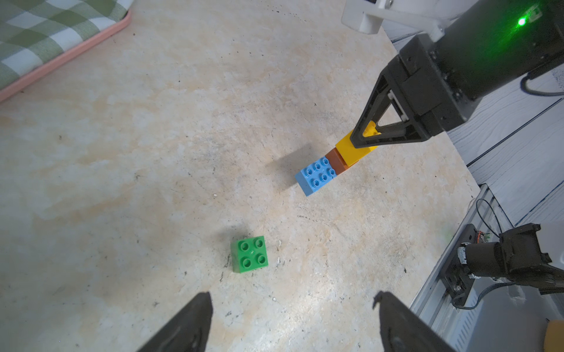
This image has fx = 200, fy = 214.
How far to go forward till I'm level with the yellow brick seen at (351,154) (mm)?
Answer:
Around 171 mm forward.
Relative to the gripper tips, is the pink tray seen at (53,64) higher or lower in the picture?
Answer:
In the picture, the pink tray seen at (53,64) appears higher than the gripper tips.
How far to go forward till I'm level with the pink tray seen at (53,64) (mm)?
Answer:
Around 177 mm forward.
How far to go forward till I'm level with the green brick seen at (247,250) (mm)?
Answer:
Around 96 mm forward.
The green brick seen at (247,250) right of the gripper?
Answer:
nope
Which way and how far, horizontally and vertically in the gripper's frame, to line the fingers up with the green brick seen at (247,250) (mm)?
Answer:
It's 44 mm to the left and 64 mm down in the gripper's frame.
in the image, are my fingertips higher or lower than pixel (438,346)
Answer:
In the image, the fingertips appear higher than pixel (438,346).
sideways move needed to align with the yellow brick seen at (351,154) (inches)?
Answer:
My estimate is 3.1 in to the right.
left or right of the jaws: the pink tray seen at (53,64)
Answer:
Confirmed: left.
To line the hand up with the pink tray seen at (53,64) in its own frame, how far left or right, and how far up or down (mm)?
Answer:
To center the pink tray seen at (53,64) on the tool axis, the gripper moves 247 mm to the left and 102 mm up.
